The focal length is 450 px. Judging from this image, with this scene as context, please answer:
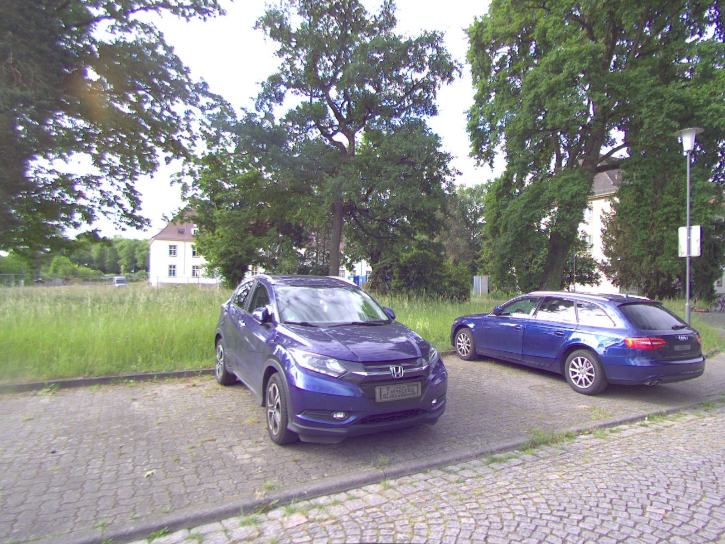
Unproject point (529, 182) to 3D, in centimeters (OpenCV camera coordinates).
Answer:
(862, -445, 2259)

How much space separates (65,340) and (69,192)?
874 inches

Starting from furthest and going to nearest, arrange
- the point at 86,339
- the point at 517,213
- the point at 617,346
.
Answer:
the point at 517,213, the point at 86,339, the point at 617,346

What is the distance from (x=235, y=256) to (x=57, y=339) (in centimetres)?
4093

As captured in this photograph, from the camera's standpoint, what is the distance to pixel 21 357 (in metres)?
6.66

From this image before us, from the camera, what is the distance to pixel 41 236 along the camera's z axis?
23.4 metres

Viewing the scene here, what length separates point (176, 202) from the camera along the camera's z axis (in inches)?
1929

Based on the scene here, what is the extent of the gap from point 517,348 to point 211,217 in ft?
147

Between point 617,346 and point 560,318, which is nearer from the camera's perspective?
point 617,346

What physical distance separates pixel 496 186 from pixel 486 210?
1.66 meters

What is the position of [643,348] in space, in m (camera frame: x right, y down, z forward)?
(3.78, 0.99, 5.83)

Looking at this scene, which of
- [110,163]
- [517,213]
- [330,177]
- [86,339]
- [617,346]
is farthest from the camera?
[110,163]

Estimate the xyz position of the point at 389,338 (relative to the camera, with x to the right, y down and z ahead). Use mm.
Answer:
(278, 636, 4428)

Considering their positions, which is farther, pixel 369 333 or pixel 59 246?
pixel 59 246

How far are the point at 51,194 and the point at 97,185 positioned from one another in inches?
109

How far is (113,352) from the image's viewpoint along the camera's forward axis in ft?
23.7

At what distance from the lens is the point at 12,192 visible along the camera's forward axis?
745 inches

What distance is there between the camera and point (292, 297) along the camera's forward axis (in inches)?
299

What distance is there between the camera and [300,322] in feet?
15.5

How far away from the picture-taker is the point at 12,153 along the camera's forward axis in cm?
1885

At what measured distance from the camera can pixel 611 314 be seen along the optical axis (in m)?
6.26

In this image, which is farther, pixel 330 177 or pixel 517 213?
pixel 517 213

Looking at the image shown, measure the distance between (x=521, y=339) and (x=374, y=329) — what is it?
13.0 ft
